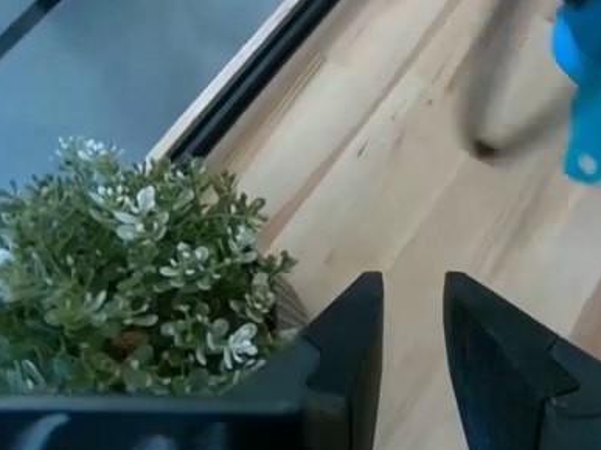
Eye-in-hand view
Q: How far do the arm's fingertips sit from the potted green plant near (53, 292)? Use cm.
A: 13.2cm
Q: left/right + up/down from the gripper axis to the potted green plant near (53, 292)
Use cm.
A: left by 11.8cm / down by 2.9cm
